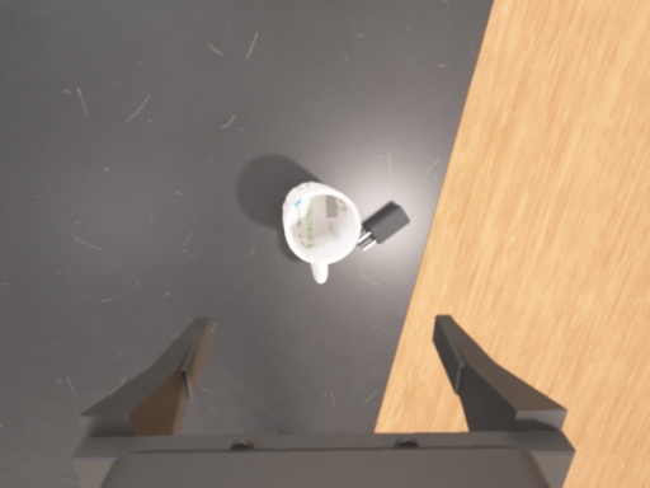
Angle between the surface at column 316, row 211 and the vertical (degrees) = 90
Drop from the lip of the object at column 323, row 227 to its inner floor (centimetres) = 7
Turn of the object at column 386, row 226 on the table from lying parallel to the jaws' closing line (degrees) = 35
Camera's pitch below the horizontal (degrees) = 70
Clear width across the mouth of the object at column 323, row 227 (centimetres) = 7
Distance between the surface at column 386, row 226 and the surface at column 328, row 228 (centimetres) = 7
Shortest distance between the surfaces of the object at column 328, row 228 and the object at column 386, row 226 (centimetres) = 3
